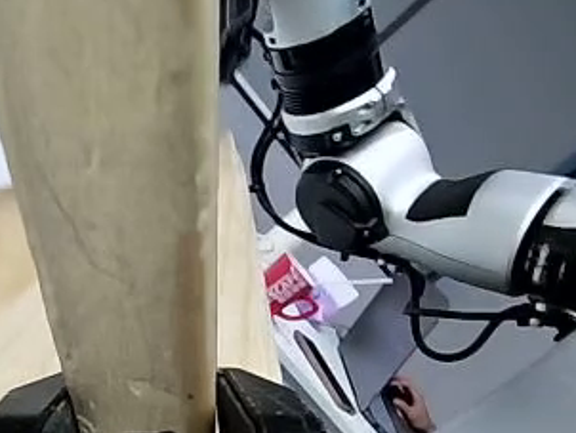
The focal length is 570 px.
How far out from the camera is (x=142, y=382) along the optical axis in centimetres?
7.8

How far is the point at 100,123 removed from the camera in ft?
0.202

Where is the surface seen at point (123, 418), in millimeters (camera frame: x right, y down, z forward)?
(-24, 30, 81)

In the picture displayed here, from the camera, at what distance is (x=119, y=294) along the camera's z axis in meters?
0.071

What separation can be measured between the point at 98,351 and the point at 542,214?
31.3cm

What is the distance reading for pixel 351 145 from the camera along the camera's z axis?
1.318ft

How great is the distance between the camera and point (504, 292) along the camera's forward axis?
0.360 meters

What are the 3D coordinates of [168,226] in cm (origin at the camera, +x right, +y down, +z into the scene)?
(-1.4, 0.1, 6.8)

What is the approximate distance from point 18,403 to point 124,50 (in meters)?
0.049

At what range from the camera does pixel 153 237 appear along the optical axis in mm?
68

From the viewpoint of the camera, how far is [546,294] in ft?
1.132

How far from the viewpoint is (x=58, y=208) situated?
6.4 centimetres

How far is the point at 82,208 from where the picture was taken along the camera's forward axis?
0.213 ft

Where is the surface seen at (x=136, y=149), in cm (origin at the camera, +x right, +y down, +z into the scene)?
(-1.6, -0.7, 6.4)
